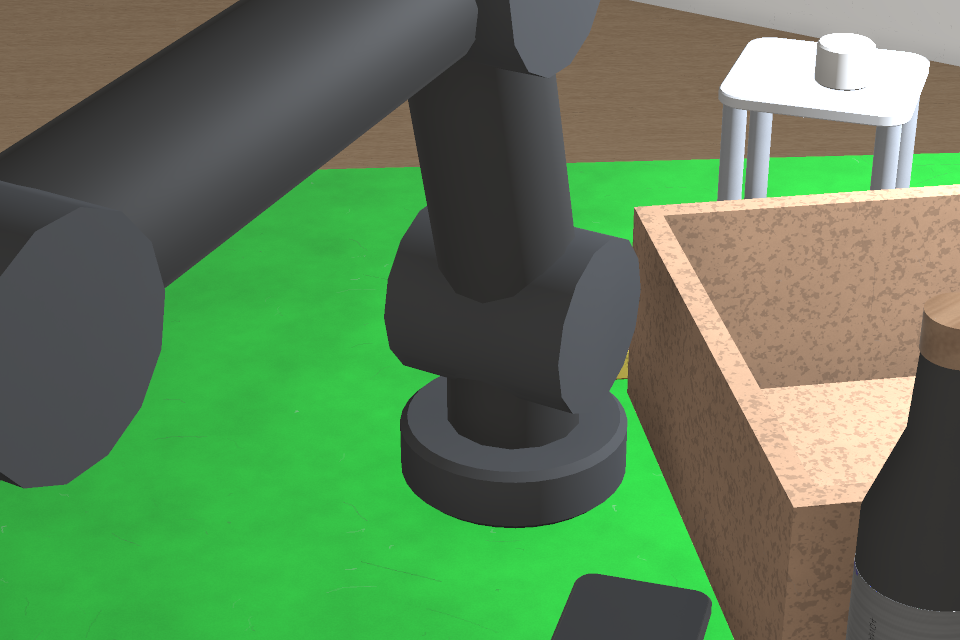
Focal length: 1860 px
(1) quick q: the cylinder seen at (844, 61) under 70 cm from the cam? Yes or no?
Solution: no
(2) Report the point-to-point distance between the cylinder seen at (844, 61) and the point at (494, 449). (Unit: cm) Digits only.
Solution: 36.9
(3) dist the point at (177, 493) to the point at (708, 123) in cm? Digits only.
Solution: 240.9
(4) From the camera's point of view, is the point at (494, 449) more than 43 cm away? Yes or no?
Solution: yes
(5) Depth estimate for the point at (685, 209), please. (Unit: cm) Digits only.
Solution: 103.3
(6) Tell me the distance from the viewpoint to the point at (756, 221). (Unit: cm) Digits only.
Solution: 103.7
